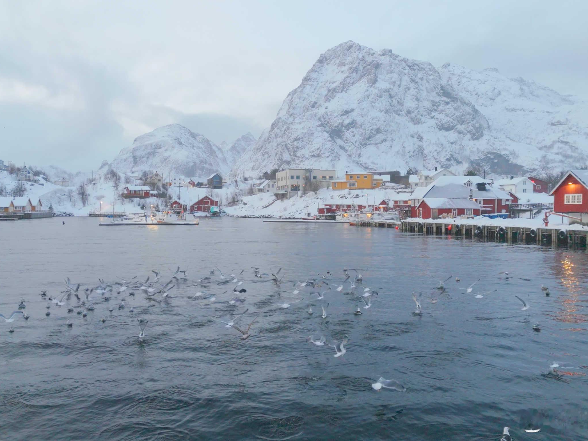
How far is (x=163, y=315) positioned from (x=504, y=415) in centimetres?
1170

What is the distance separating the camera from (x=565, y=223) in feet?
184

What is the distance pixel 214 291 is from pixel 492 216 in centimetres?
6286

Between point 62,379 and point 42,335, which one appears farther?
point 42,335

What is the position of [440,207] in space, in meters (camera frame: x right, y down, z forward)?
(22.98, -2.07, 76.73)

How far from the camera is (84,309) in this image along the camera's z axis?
1791 centimetres

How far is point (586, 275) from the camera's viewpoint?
28145 millimetres

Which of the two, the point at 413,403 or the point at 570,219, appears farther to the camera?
the point at 570,219

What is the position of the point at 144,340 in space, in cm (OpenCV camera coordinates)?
(-461, 371, 1426)

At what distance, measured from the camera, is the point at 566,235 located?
46.5 metres

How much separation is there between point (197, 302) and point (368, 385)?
10.2 meters

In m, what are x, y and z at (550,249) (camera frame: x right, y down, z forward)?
(22.41, 2.54, 43.36)

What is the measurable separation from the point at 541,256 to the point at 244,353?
31.4m

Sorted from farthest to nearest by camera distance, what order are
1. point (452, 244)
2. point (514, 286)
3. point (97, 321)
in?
point (452, 244) > point (514, 286) > point (97, 321)

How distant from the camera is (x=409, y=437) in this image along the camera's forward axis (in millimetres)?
9406

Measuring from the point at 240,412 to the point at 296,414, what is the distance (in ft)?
3.92

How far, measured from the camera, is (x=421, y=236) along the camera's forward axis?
63.6 m

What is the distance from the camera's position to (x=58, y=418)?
31.3 feet

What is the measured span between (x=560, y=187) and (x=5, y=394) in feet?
184

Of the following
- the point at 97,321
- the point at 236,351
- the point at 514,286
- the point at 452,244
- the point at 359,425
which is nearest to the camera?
the point at 359,425

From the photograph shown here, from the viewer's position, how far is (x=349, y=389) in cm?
1130

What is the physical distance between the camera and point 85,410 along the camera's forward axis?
993 centimetres

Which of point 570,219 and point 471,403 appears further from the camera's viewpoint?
point 570,219
